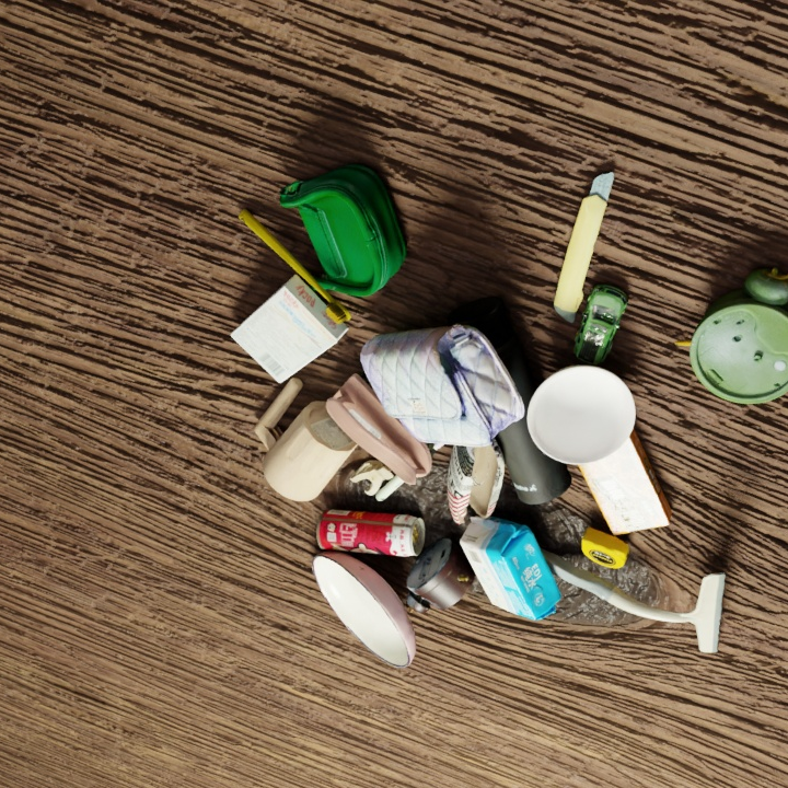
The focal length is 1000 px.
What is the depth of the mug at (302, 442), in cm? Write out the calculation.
Edge pixels: (325, 404), (263, 476)
Actual size parallel to the image plane ~ 11.8 cm
Apparent size = sqrt((325 - 263)**2 + (476 - 404)**2) = 95 px
Distance = focal length * actual size / apparent size = 1000 * 11.8 / 95 = 124.2 cm
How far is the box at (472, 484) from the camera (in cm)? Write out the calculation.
Edge pixels: (460, 446), (460, 526)
Actual size parallel to the image plane ~ 9.6 cm
Apparent size = 526 - 446 = 80 px
Distance = focal length * actual size / apparent size = 1000 * 9.6 / 80 = 120.0 cm
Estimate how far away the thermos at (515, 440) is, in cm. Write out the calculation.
Edge pixels: (473, 300), (549, 501)
Actual size parallel to the image plane ~ 24.7 cm
Apparent size = sqrt((549 - 473)**2 + (501 - 300)**2) = 215 px
Distance = focal length * actual size / apparent size = 1000 * 24.7 / 215 = 114.9 cm
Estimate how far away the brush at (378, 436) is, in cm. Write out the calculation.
Edge pixels: (340, 388), (422, 477)
Actual size parallel to the image plane ~ 14.5 cm
Apparent size = sqrt((422 - 340)**2 + (477 - 388)**2) = 121 px
Distance = focal length * actual size / apparent size = 1000 * 14.5 / 121 = 119.8 cm
